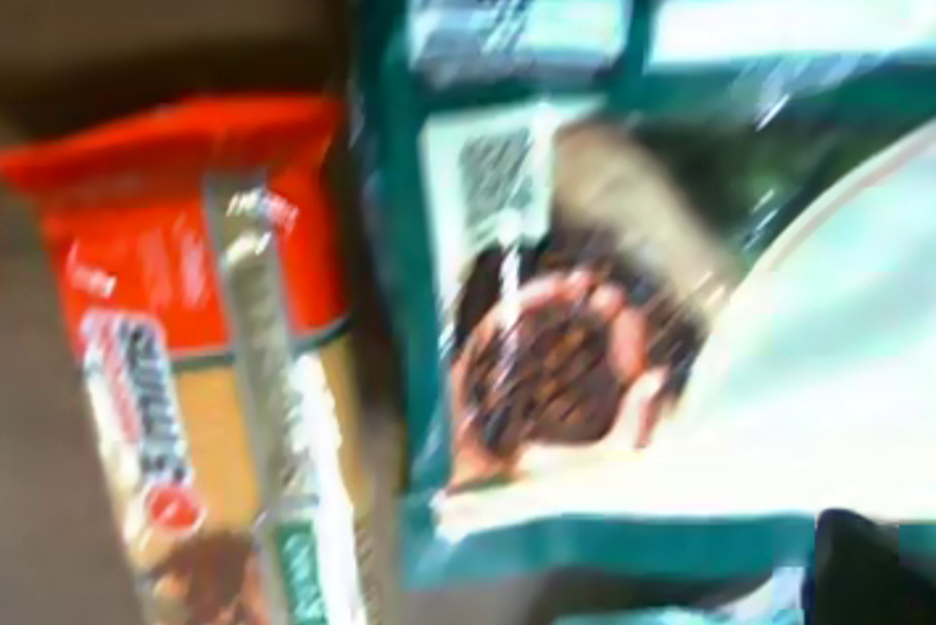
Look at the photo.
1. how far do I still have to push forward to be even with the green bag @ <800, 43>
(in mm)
104
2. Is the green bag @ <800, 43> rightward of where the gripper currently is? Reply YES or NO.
YES
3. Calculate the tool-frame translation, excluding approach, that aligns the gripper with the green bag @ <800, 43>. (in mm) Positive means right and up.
84, 35
